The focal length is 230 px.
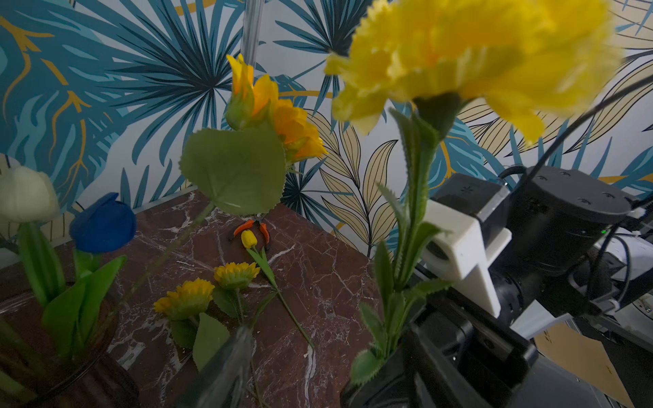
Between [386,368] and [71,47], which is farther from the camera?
[71,47]

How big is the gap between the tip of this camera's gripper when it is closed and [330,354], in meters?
0.439

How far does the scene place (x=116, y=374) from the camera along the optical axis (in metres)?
0.251

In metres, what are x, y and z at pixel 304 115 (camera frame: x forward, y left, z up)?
(0.145, 0.013, 0.052)

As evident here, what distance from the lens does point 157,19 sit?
46.6 cm

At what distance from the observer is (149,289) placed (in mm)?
442

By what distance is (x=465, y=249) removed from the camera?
108 mm

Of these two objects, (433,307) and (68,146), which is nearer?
(433,307)

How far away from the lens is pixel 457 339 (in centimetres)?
13.7

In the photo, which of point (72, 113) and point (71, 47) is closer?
point (71, 47)

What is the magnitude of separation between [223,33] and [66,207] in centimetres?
52.2

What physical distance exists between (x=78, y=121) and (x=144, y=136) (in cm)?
12.0

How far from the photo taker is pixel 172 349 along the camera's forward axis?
0.382 metres

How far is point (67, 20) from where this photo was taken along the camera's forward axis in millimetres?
362

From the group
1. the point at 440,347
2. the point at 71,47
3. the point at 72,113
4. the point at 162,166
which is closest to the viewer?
the point at 440,347

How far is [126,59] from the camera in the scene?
449mm

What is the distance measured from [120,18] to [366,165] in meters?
0.597

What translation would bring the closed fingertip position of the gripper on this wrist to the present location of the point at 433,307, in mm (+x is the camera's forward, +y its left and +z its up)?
(63, -74, -17)

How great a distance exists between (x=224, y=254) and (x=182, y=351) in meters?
0.209

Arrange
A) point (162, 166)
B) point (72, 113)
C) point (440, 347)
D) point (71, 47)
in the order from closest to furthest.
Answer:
point (440, 347) → point (71, 47) → point (72, 113) → point (162, 166)

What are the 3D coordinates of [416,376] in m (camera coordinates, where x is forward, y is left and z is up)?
(0.081, -0.032, -0.057)

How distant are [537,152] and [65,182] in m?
0.990

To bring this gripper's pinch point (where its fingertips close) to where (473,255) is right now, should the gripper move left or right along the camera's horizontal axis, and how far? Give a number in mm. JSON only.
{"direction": "right", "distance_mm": 72}

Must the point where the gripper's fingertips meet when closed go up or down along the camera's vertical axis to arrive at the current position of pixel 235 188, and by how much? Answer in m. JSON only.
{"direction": "up", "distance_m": 0.060}

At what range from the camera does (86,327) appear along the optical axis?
0.665 ft

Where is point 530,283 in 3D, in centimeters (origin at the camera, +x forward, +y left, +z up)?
(18.4, -16.5, -6.1)

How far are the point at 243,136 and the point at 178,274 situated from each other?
0.476 meters
